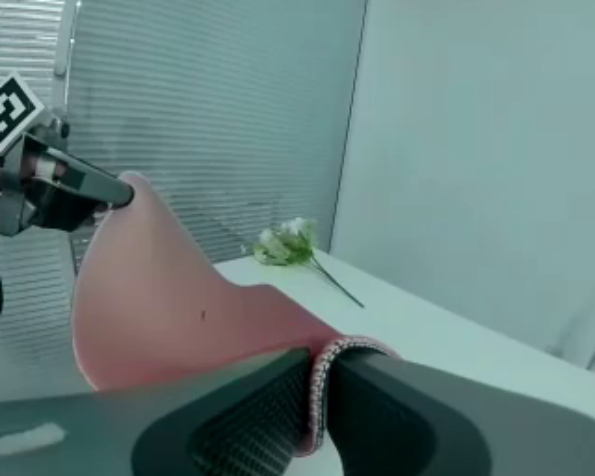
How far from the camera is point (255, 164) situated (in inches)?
35.34

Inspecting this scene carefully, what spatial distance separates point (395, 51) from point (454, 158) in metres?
0.536

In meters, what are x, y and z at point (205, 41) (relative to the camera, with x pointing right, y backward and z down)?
(-0.261, -0.642, -0.520)

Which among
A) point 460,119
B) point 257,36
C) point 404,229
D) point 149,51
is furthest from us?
point 404,229

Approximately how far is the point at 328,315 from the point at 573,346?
1108 millimetres

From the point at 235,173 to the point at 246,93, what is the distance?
0.248m

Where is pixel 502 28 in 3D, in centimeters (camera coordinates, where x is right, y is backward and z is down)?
(77.3, -73.0, -80.0)

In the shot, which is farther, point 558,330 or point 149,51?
point 558,330

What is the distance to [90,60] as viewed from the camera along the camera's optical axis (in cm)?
49.7

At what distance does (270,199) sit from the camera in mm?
986

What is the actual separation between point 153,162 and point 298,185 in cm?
52.5

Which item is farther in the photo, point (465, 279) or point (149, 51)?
point (465, 279)

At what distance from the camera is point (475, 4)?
2.475 ft

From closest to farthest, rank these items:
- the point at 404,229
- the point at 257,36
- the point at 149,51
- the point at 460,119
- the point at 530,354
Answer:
1. the point at 530,354
2. the point at 149,51
3. the point at 257,36
4. the point at 460,119
5. the point at 404,229

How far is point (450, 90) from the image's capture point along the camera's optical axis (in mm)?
904

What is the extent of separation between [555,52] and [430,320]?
3.533ft

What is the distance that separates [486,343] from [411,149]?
84.7 centimetres

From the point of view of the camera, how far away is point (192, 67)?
654mm

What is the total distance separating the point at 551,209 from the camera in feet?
2.553

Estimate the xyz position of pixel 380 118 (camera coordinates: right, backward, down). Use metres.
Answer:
(0.351, -1.103, -0.518)

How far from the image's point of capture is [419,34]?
0.915 meters

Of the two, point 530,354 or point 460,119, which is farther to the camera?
point 460,119

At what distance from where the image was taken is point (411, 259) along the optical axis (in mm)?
1138
